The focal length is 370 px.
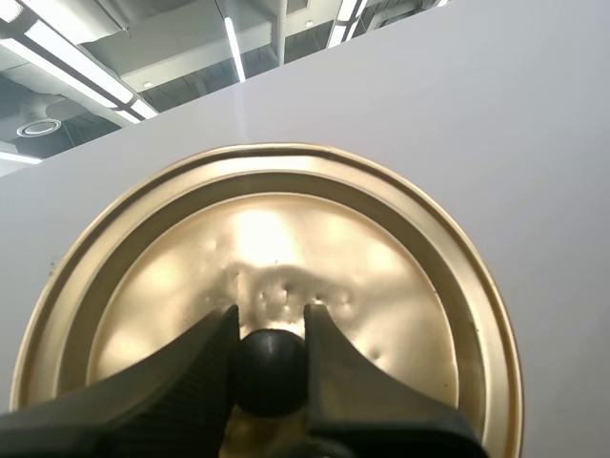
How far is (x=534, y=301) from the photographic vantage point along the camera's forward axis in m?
0.286

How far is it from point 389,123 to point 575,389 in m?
0.263

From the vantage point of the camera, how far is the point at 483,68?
0.385m

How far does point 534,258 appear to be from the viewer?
300 millimetres

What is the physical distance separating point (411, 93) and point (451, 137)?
0.211 feet

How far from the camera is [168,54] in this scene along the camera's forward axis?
74.36 inches

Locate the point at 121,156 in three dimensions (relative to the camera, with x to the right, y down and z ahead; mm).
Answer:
(-173, -61, 340)

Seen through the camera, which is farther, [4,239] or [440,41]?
[440,41]

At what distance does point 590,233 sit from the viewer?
308 millimetres

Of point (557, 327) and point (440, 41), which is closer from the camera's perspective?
point (557, 327)

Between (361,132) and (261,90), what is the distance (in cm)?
11.2

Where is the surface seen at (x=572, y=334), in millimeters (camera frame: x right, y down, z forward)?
(197, 83, 276)

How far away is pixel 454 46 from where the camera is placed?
1.307 ft

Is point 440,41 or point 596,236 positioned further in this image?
point 440,41

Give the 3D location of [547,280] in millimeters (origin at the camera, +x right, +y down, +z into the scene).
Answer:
(189, 45, 293)

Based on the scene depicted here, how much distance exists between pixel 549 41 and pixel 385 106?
20.1 centimetres

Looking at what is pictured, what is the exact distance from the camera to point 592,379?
26.4cm

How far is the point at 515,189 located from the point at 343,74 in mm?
201

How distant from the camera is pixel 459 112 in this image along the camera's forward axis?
1.197 ft

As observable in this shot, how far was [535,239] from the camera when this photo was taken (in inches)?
12.09

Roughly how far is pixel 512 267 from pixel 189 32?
194.5 cm
